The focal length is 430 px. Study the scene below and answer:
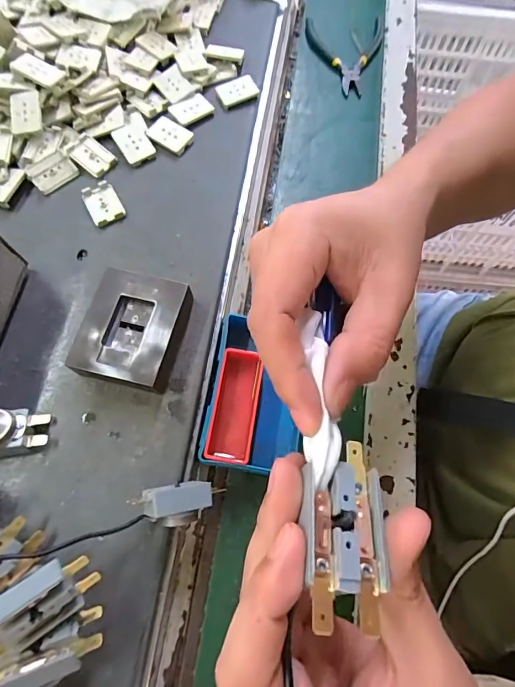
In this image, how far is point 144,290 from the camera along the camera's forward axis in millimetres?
319

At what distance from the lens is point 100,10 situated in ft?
1.30

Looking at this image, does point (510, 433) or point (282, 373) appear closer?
point (282, 373)

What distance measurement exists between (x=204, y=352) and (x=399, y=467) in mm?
172

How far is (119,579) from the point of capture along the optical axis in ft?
0.92

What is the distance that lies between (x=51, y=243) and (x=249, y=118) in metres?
0.22

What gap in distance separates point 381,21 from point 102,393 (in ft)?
1.73

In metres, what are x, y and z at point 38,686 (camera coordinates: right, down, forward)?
(-0.109, 0.168, 0.227)

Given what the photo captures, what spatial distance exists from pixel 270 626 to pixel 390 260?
5.26 inches

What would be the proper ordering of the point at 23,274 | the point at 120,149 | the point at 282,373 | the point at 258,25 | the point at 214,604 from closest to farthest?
1. the point at 282,373
2. the point at 214,604
3. the point at 23,274
4. the point at 120,149
5. the point at 258,25

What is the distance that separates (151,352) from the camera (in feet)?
0.99

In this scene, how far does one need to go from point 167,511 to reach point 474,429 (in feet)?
0.78

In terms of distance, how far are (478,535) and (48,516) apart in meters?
0.31

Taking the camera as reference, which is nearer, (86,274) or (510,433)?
(510,433)

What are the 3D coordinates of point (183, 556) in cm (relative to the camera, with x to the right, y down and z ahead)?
(-5.2, 14.7, 31.2)

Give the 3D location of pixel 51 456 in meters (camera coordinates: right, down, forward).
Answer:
(-0.144, 0.077, 0.308)

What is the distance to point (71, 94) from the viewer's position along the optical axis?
386mm

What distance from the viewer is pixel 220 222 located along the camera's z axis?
0.37 metres

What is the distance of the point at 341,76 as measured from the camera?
455 millimetres

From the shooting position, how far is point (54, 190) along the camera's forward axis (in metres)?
0.37

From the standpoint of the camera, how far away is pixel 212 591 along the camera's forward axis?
30.8cm

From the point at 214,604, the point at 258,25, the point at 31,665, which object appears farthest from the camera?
the point at 258,25
